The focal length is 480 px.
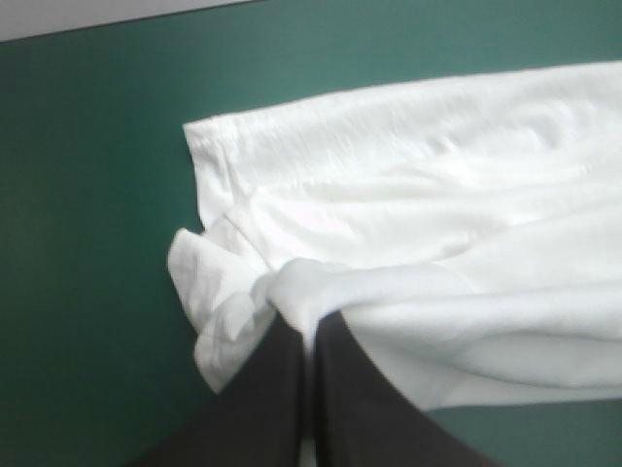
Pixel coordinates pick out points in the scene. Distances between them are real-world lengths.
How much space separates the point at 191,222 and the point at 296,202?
6.9cm

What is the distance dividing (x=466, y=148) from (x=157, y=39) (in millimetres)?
223

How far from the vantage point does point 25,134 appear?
12.19 inches

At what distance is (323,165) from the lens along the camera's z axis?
278 mm

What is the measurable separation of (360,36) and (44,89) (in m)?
0.219

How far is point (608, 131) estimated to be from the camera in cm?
27.5

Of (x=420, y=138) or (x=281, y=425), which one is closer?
(x=281, y=425)

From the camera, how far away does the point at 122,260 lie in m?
0.281

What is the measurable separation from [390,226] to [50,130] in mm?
224

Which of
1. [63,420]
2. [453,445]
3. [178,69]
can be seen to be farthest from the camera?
[178,69]

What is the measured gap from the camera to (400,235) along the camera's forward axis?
0.254 metres

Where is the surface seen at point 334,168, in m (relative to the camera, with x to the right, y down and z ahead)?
(0.016, -0.024, 0.277)

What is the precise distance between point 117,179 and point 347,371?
254 millimetres

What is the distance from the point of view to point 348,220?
258 mm

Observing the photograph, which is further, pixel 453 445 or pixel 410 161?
pixel 410 161

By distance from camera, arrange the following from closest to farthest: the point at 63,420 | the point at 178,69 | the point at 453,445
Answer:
1. the point at 453,445
2. the point at 63,420
3. the point at 178,69

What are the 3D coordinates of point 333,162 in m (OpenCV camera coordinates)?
(0.016, -0.027, 0.278)

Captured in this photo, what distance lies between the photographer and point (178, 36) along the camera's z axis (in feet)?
1.118

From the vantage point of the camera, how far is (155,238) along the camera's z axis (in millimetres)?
286

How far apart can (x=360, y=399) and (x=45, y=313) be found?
0.815ft

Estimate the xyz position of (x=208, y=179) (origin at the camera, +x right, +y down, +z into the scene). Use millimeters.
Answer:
(-58, -18, 284)

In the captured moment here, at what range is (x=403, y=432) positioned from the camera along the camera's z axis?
6.6 centimetres
